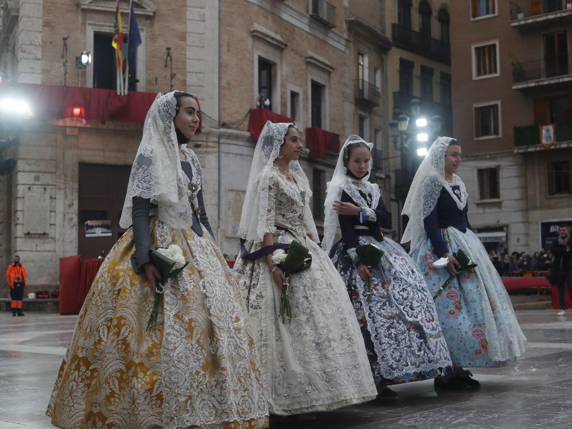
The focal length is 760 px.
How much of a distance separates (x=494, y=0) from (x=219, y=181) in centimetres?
1704

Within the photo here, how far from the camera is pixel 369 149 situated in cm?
587

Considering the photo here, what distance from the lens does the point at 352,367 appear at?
4529mm

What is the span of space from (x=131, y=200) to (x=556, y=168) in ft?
95.1

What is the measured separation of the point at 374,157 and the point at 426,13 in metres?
9.83

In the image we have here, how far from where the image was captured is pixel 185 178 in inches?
170

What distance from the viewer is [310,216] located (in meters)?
5.17

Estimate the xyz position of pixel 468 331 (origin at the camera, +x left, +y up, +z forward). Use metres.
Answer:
(-1.41, -0.90, 5.82)

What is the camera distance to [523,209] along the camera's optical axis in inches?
1218

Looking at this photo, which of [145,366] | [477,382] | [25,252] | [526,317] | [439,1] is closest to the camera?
[145,366]

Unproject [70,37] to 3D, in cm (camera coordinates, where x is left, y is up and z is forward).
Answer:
(607, 499, 2140)

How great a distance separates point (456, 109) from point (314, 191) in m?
9.96

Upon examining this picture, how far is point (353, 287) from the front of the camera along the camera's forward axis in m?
5.42

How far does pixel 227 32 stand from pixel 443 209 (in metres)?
18.0

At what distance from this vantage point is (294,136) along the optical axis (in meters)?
5.14

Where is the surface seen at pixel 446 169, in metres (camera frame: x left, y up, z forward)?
(-1.39, 0.39, 6.53)

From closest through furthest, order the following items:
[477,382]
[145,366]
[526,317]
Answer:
[145,366] < [477,382] < [526,317]

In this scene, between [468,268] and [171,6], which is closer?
[468,268]

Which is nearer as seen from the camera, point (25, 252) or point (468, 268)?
point (468, 268)

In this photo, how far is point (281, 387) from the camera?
14.4ft

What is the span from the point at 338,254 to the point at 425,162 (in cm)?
143

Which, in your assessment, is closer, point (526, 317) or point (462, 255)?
point (462, 255)

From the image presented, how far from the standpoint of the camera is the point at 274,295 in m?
4.68
